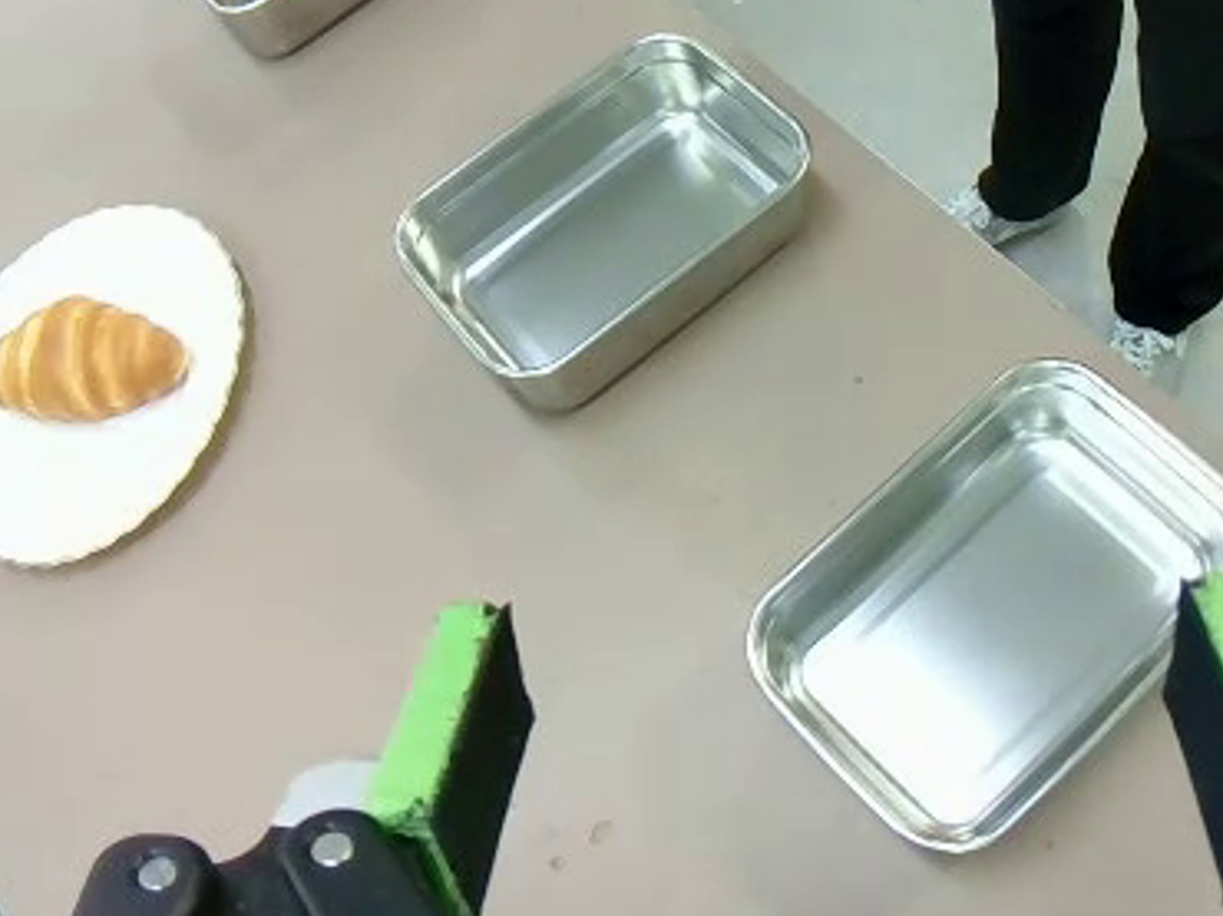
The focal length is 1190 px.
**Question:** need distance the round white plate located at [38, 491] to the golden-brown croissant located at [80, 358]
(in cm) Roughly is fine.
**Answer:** Approx. 8 cm

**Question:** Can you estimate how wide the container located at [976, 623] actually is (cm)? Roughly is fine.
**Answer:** Approx. 18 cm

